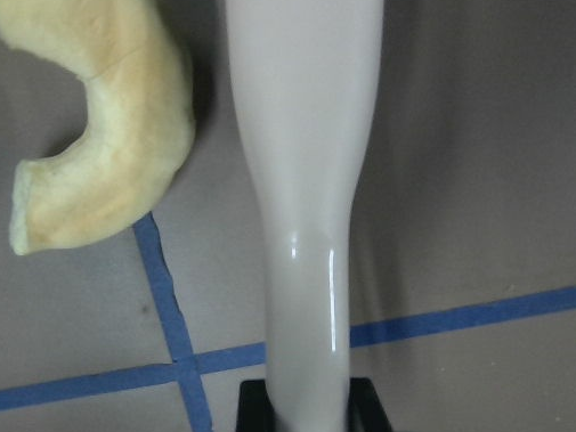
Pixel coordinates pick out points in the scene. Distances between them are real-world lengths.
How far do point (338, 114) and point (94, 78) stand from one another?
81mm

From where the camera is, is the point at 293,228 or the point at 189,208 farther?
the point at 189,208

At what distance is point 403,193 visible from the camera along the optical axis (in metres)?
0.201

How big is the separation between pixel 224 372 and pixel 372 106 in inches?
5.35

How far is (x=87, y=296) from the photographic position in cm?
21.1

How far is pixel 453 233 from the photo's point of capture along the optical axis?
0.206 metres

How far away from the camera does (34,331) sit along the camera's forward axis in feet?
0.705

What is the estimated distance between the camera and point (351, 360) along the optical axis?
22.0 cm

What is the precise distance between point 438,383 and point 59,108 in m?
0.186

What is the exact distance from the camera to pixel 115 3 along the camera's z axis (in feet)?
0.512

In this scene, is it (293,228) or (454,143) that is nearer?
(293,228)

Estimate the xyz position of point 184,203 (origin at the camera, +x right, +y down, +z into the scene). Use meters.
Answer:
(-0.040, -0.005, 0.201)

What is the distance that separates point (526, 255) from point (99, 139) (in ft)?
0.534

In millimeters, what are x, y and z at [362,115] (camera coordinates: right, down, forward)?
(18, -25, 131)

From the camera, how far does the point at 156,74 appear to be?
16.4 centimetres

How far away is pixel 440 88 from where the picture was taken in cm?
19.1

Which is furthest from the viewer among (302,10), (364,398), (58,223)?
(58,223)

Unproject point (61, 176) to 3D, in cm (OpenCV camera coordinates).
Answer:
(-7.5, -1.3, 17.2)

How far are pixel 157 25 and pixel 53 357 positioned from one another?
143 mm

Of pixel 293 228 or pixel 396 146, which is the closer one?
pixel 293 228

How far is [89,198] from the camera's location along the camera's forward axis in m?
0.172

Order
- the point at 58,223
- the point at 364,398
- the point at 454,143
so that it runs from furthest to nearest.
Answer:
the point at 454,143
the point at 58,223
the point at 364,398

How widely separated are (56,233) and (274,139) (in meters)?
0.093
